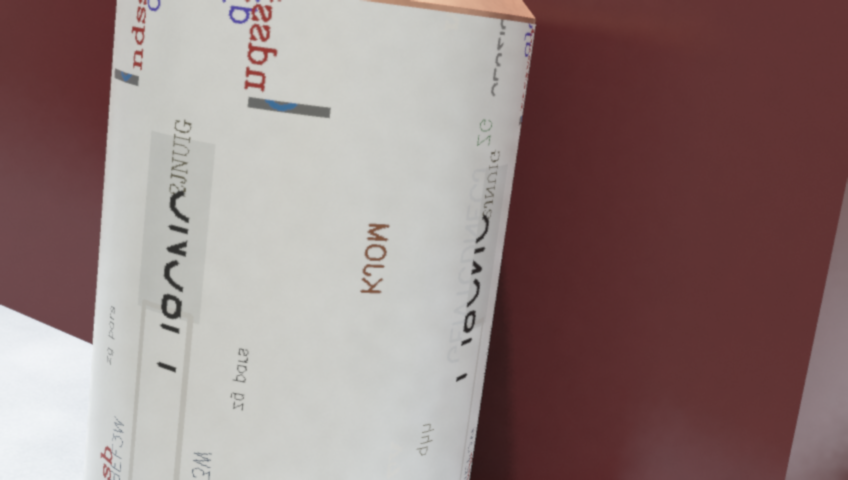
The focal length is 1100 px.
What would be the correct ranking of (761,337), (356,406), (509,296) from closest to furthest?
(356,406), (761,337), (509,296)

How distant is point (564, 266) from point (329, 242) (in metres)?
0.068

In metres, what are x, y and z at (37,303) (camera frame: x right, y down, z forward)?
(-0.116, 0.019, 0.330)

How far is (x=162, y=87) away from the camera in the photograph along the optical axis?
0.172 m

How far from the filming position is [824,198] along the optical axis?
191 millimetres

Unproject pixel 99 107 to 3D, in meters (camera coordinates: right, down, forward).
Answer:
(-0.090, -0.037, 0.304)

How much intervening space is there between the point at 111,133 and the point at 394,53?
54 millimetres

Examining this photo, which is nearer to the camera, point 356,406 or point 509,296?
point 356,406

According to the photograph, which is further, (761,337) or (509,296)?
(509,296)

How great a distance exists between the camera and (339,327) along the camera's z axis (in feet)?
0.570

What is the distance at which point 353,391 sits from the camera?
0.177 meters

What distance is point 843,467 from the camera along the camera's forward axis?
237 mm

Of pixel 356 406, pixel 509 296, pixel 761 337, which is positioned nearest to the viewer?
pixel 356 406

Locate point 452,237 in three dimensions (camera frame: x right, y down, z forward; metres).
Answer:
(0.005, 0.000, 0.181)

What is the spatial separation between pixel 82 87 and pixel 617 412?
179 millimetres

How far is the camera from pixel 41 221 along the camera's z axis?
1.066 feet

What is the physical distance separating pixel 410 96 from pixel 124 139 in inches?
1.94

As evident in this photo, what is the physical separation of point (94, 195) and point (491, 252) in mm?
157

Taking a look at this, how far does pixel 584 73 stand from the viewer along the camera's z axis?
8.49 inches

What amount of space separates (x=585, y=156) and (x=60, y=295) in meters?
0.177

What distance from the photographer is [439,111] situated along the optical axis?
172mm

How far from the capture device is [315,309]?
17.2 cm

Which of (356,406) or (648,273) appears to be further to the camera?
(648,273)
